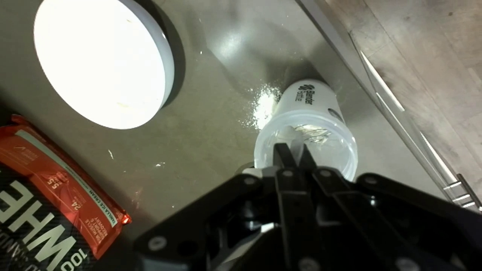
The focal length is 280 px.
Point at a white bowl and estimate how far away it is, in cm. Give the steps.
Location: (104, 53)
Edge pixels: (41, 64), (173, 64)
Size in pixels = 173 - 41 = 132 px
Physical size: about 16.0 cm
Distance = focal length * physical size / size in pixels = 280 * 16.0 / 132 = 33.9 cm
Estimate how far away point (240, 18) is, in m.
0.322
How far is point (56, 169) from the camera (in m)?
0.458
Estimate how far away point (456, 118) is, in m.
1.157
